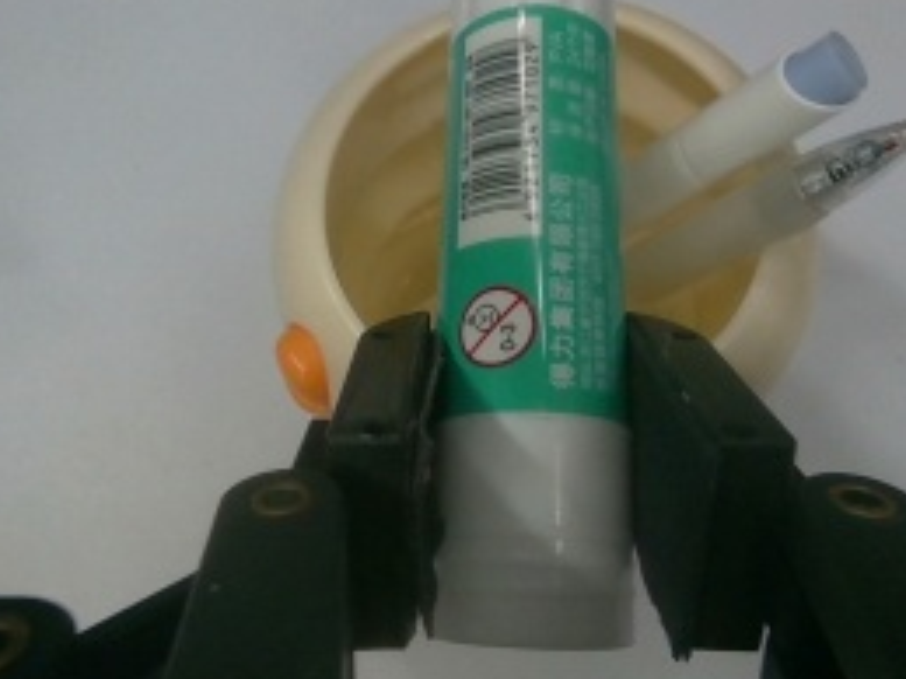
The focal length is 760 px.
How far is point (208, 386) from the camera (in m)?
0.230
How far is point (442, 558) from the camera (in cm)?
8.3
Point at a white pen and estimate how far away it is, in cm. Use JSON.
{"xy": [792, 194], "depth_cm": 11.4}
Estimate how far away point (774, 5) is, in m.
0.255
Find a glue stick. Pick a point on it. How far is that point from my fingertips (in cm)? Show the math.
Where the fingertips would meet: at (510, 383), depth ≈ 11.2 cm
Glue stick: at (529, 432), depth ≈ 8.6 cm
Ahead = object depth − fingertip depth = 8.6 − 11.2 = -2.6 cm
Right of the fingertips ≈ 0.0 cm
Down from the fingertips ≈ 0.4 cm
Distance = √(ahead² + right² + down²) = √((-2.6)² + 0.0² + 0.4²) = 2.6 cm
